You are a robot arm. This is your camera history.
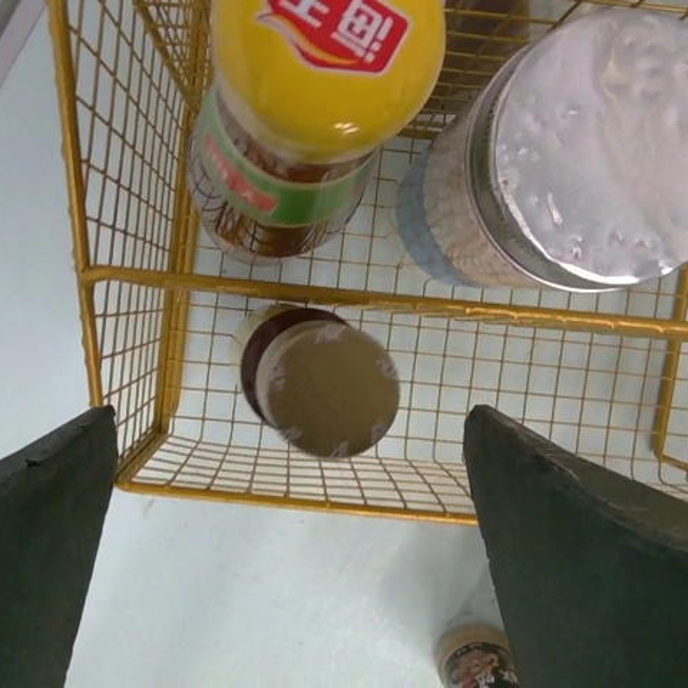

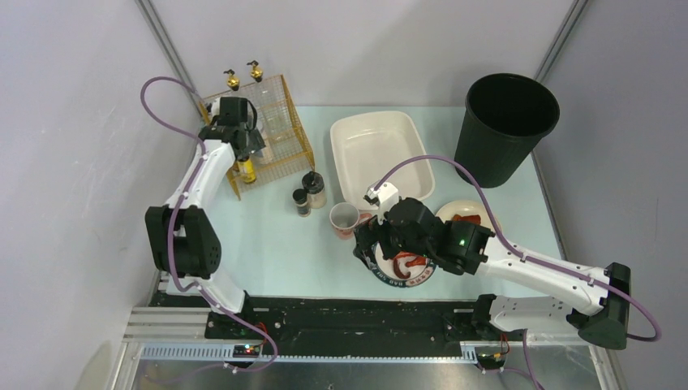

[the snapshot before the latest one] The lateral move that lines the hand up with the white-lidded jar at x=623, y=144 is 0.069 metres right.
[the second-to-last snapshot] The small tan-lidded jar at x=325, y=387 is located 0.027 metres from the end effector's fingertips.
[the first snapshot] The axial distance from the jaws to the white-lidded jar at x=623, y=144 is 0.031 metres.
